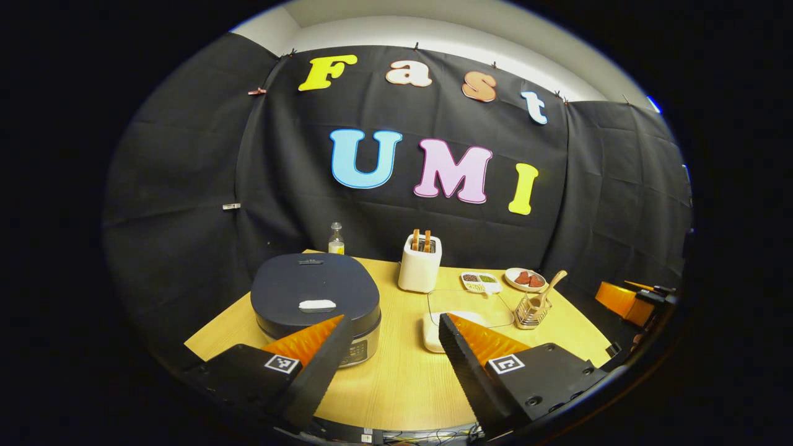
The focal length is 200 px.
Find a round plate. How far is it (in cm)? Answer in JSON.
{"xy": [526, 279], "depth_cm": 67.4}
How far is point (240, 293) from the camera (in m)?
0.771
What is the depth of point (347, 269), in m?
0.384
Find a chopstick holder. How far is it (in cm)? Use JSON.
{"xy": [533, 311], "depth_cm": 40.3}
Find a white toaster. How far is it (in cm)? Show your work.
Position in the image: (420, 266)
Edge pixels: (401, 260), (439, 266)
Apparent size = √((439 − 401)² + (266 − 260)²) = 38 px
Actual size ≈ 12.0 cm
Depth = focal length × actual size ÷ apparent size = 200 × 12.0 ÷ 38 = 63.2 cm
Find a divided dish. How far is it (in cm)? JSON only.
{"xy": [481, 282], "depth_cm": 69.8}
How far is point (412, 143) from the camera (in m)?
0.810
